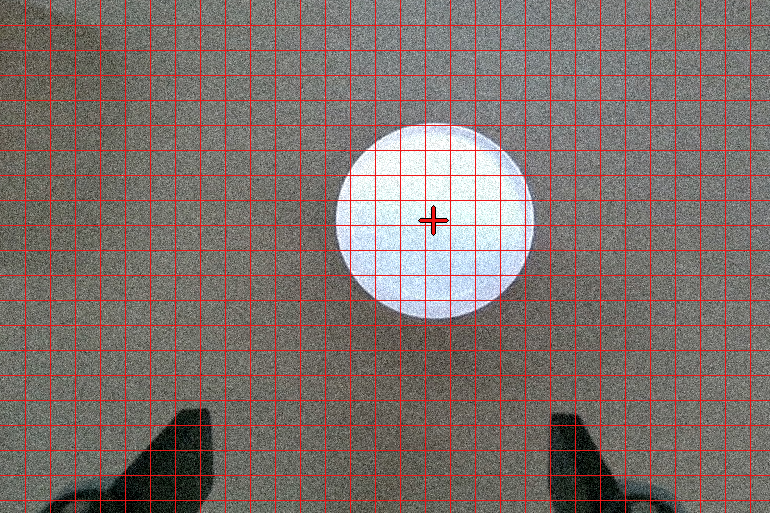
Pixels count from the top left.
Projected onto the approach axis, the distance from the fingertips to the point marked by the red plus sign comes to 15.5 inches.
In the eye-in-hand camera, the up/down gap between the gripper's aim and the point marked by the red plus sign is 0.5 inches up.
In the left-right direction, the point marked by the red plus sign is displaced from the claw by 0.9 inches right.
